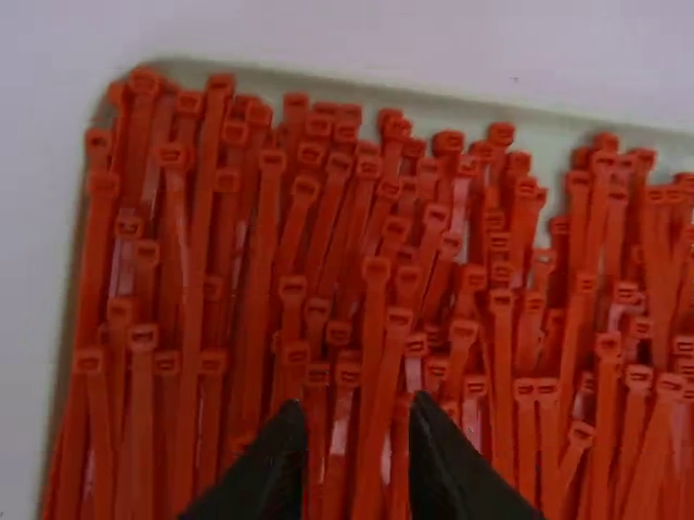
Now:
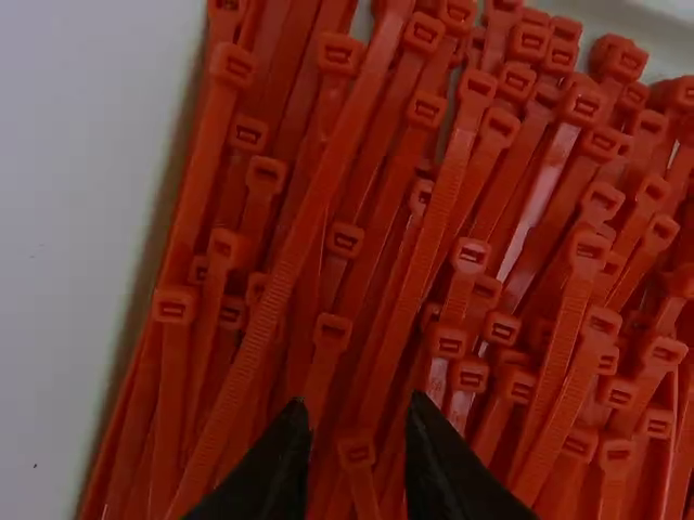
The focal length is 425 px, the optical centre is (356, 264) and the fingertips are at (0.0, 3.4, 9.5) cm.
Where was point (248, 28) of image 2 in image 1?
[117, 157]
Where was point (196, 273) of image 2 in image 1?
[103, 334]
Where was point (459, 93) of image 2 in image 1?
[259, 167]
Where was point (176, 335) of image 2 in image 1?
[95, 382]
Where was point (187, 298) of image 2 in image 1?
[98, 354]
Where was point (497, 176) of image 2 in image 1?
[314, 225]
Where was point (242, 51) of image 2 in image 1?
[109, 173]
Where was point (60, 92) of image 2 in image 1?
out of view
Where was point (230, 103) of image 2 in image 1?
[107, 210]
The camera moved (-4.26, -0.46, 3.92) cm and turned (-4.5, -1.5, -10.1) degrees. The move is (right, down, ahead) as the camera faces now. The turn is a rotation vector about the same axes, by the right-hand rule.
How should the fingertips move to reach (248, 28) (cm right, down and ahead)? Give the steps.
In image 1: (117, 157)
Lens distortion: small
Corrected for the turn = (117, 157) rotated by (4.5, 1.5, 10.1) degrees = (151, 82)
Disparity in x = 151 - 248 = -97 px
Pixels from centre = 151 - 356 = -205 px
Depth = (focal length × move right - pixels from centre × move ahead) / disparity = (425 × (-4.26) - (-205) × 3.92) / (-97) = (-1810.5 - (-803.6)) / (-97) = -1006.9 / (-97) = 10.4 cm
Right of the camera = (x - centre x) × depth / focal length = (248 - 356) × 10.4 / 425 = -2.6 cm
Down from the camera = (y - centre y) × depth / focal length = (28 - 264) × 10.4 / 425 = -5.8 cm
Offset = (right, down, depth) - fingertips = (-2.6, -5.8, 10.4) - (0.0, 3.4, 9.5) = (-2.6, -9.2, 0.9) cm
Between the fingers? no
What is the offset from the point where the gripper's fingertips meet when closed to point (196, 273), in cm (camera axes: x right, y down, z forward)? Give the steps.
In image 1: (103, 334)
Lens distortion: small
Corrected for the turn = (103, 334) rotated by (4.5, 1.5, 10.1) degrees = (114, 256)
Disparity in x = 114 - 196 = -82 px
Pixels from centre = 114 - 356 = -242 px
Depth = (focal length × move right - pixels from centre × move ahead) / disparity = (425 × (-4.26) - (-242) × 3.92) / (-82) = (-1810.5 - (-948.64)) / (-82) = -861.86 / (-82) = 10.5 cm
Right of the camera = (x - centre x) × depth / focal length = (196 - 356) × 10.5 / 425 = -4.0 cm
Down from the camera = (y - centre y) × depth / focal length = (273 - 264) × 10.5 / 425 = 0.2 cm
Offset = (right, down, depth) - fingertips = (-4.0, 0.2, 10.5) - (0.0, 3.4, 9.5) = (-4.0, -3.2, 1.0) cm
Between the fingers? no
